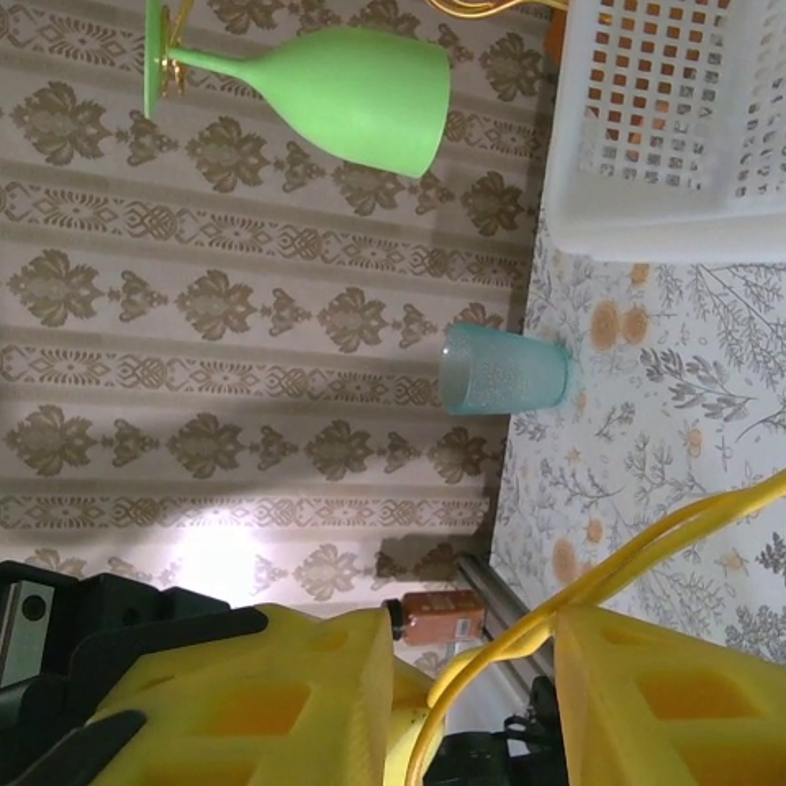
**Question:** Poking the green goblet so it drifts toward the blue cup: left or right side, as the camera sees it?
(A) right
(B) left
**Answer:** B

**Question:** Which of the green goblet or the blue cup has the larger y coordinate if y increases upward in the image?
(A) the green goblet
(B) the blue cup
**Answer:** A

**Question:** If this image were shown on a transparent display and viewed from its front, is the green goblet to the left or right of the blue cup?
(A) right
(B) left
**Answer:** B

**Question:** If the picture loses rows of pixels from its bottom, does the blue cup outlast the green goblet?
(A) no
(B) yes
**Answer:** A

